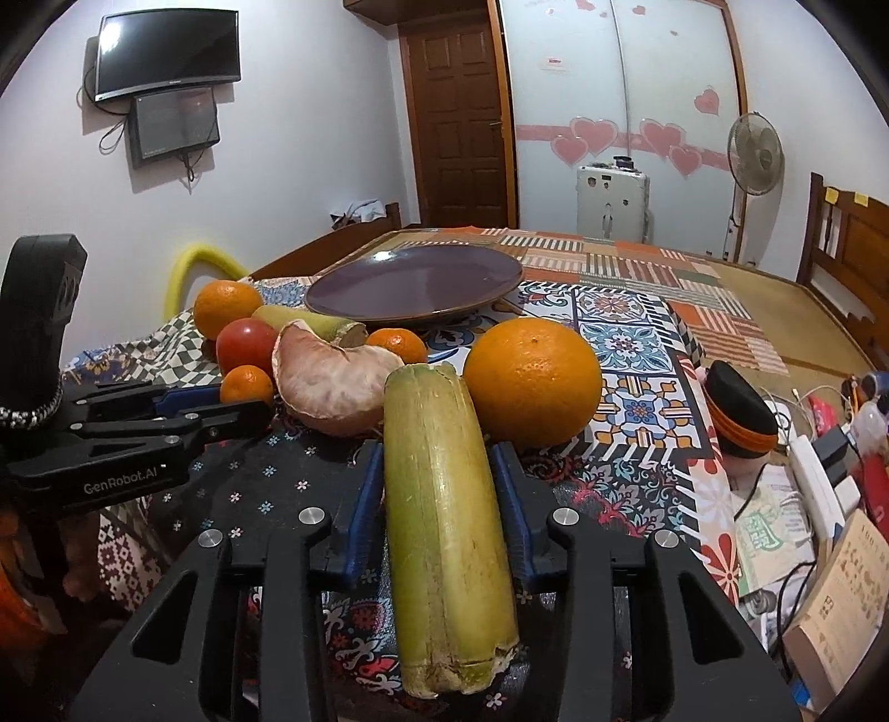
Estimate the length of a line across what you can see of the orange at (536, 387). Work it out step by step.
Physical span ≈ 5.8 cm
Edges: (513, 319), (557, 444)
Span in pixels = √((557 - 513)² + (444 - 319)²) = 133 px
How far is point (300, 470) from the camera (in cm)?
15.0
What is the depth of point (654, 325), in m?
0.232
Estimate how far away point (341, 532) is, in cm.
7.3
